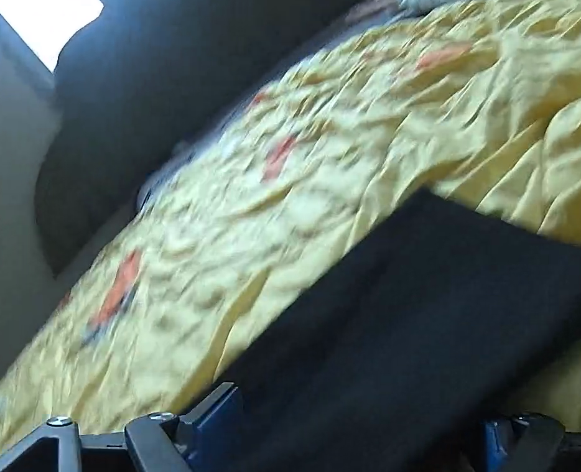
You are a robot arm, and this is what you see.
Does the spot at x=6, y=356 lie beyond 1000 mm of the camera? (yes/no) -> yes
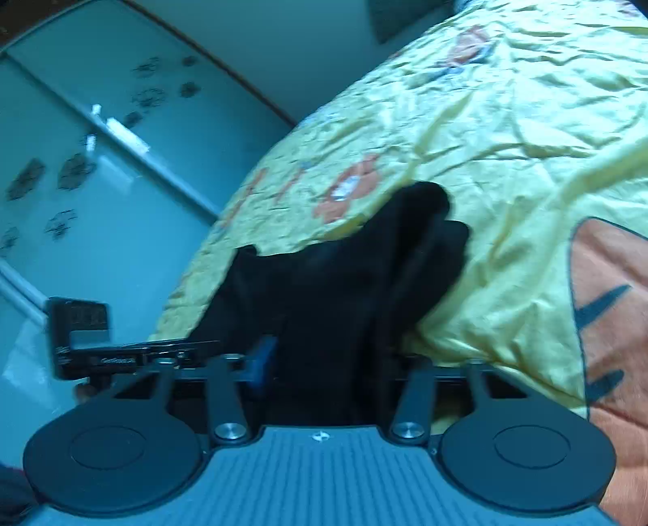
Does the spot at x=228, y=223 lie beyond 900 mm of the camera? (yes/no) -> no
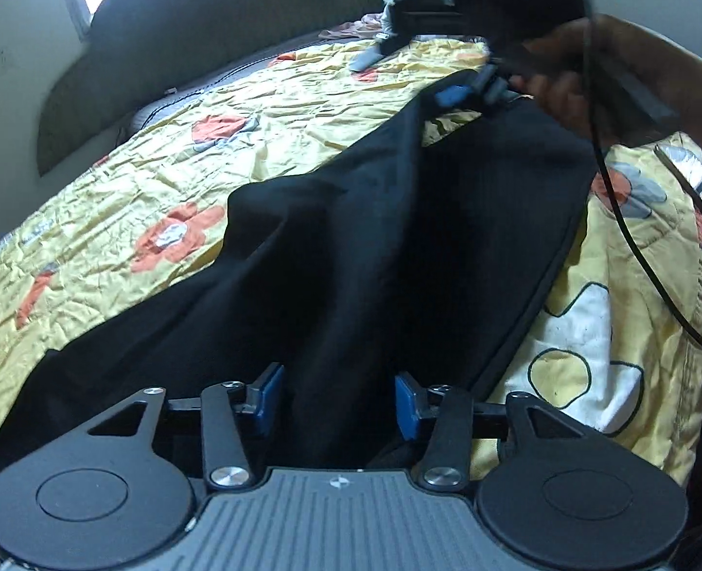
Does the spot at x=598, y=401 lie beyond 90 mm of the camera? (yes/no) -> yes
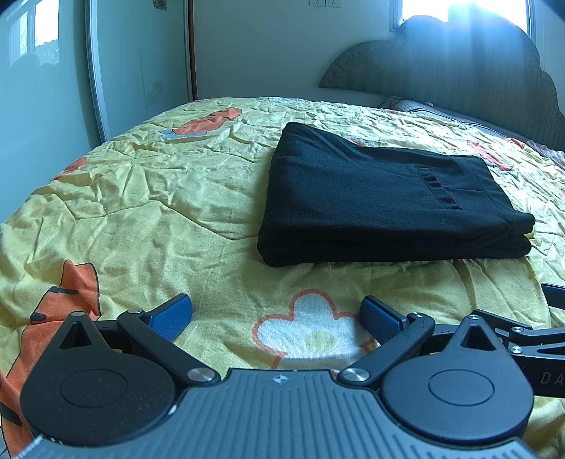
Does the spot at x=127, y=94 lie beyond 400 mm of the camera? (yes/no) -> yes
